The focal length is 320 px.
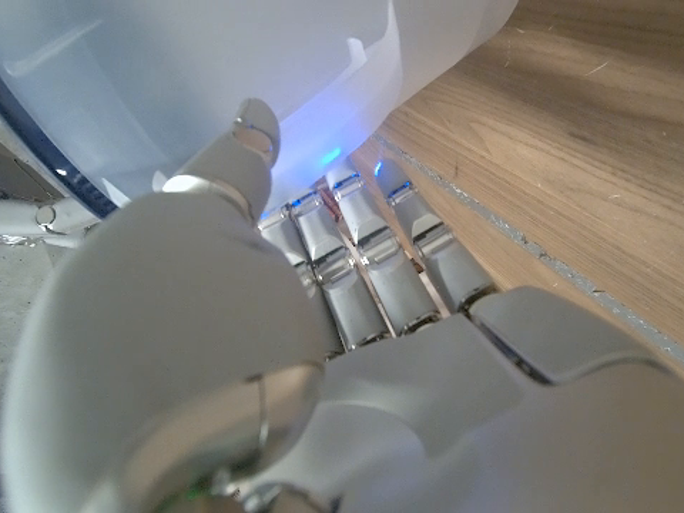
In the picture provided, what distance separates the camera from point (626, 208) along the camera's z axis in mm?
229

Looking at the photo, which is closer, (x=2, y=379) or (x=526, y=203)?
(x=526, y=203)

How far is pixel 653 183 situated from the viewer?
0.670 feet

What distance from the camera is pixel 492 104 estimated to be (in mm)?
294

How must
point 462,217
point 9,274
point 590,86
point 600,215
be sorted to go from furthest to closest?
point 9,274 → point 462,217 → point 600,215 → point 590,86

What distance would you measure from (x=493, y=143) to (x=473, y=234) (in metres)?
0.145

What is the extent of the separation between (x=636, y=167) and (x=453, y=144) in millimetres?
192

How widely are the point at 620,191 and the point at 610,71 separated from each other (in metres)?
0.080

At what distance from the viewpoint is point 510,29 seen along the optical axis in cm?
24.1

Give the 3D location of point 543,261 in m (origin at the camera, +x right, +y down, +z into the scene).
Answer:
(0.225, 0.005, 0.339)

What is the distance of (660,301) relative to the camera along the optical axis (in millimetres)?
241

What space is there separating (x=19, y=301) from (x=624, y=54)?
1.368m

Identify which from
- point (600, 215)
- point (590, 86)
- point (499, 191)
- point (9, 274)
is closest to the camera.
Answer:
point (590, 86)

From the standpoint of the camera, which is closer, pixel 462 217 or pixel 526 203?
pixel 526 203

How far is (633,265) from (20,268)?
4.303ft

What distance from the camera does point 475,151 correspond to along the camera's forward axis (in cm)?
34.7

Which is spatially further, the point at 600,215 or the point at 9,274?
the point at 9,274

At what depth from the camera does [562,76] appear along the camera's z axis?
223 mm

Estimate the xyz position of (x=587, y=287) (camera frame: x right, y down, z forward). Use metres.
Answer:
(0.245, 0.028, 0.300)

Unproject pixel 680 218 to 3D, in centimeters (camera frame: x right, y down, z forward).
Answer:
(22.9, -2.3, 20.0)

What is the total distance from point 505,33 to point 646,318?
25.3 cm

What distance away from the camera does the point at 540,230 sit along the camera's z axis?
31.9 cm

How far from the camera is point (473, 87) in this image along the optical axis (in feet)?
0.992
